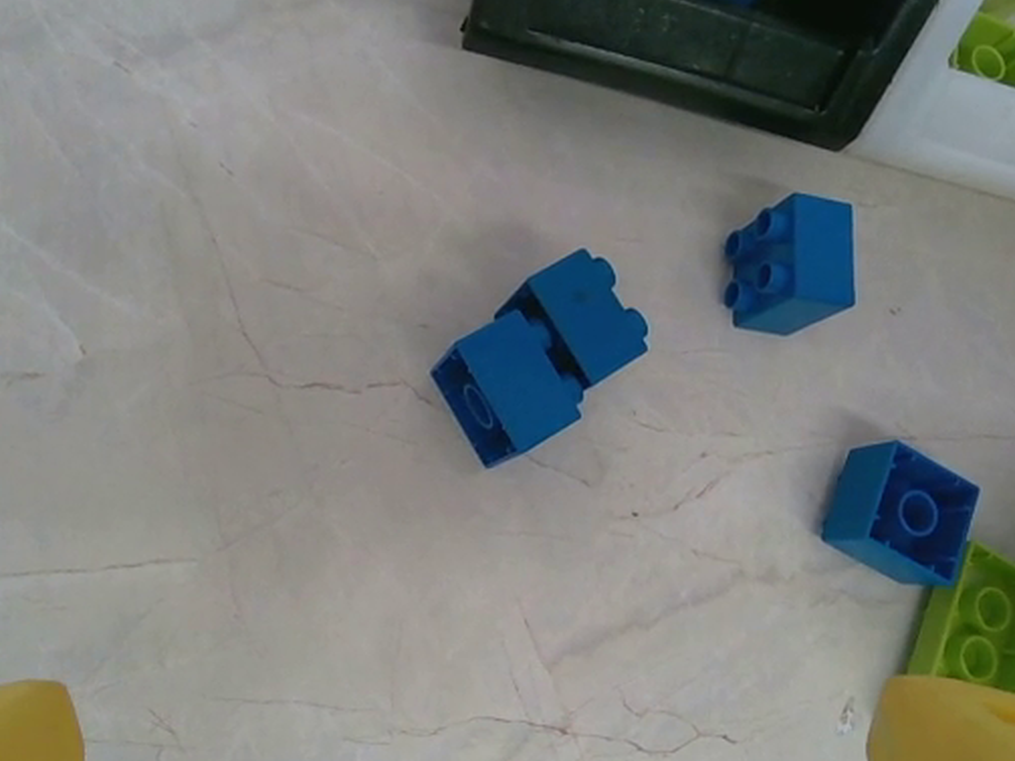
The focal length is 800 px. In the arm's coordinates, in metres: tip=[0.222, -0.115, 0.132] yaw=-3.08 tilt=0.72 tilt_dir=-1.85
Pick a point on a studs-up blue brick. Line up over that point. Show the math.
Studs-up blue brick: at (790, 263)
Going straight down, the gripper lands at: (344, 655)
Error right in the image ≈ 0.116 m
Error up in the image ≈ 0.105 m
Image right, in the arm's axes = (cos(yaw), sin(yaw)) = (cos(-3.08), sin(-3.08)) = (-0.998, -0.062)
Image up, in the arm's axes = (-sin(yaw), cos(yaw)) = (0.062, -0.998)
Move = error right · image right + error up · image up = 0.116 · (-0.998, -0.062) + 0.105 · (0.062, -0.998) = (-0.109, -0.112) m
Goal = tip + move = (0.222, -0.115) + (-0.109, -0.112) = (0.113, -0.227) m
Length of the move = √((-0.109)² + (-0.112)²) = 0.156 m
Lined up before moving (within 0.02 m)? 0.156 ≥ 0.02, so no
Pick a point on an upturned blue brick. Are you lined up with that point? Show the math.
Upturned blue brick: at (900, 511)
Going straight down, the gripper lands at: (344, 655)
Error right in the image ≈ 0.154 m
Error up in the image ≈ 0.038 m
Image right, in the arm's axes = (cos(yaw), sin(yaw)) = (cos(-3.08), sin(-3.08)) = (-0.998, -0.062)
Image up, in the arm's axes = (-sin(yaw), cos(yaw)) = (0.062, -0.998)
Move = error right · image right + error up · image up = 0.154 · (-0.998, -0.062) + 0.038 · (0.062, -0.998) = (-0.151, -0.047) m
Goal = tip + move = (0.222, -0.115) + (-0.151, -0.047) = (0.071, -0.162) m
Length of the move = √((-0.151)² + (-0.047)²) = 0.158 m
Lined up (within 0.02 m)? 0.158 ≥ 0.02, so no
